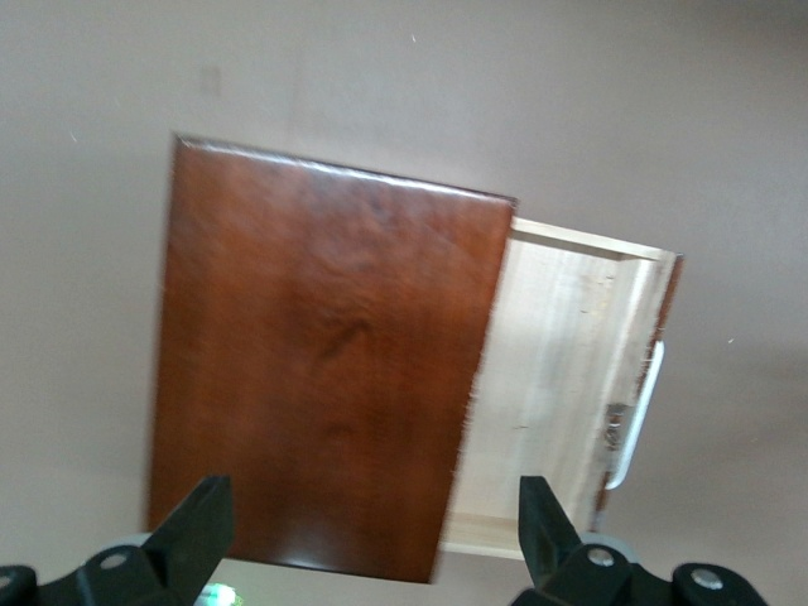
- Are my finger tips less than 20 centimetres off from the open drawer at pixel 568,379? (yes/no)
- no
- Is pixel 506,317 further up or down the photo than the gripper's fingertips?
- up
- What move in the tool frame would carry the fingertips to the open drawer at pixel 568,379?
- 17.3 centimetres to the right, 3.9 centimetres down, 32.9 centimetres forward
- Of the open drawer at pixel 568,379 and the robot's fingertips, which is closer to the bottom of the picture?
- the robot's fingertips
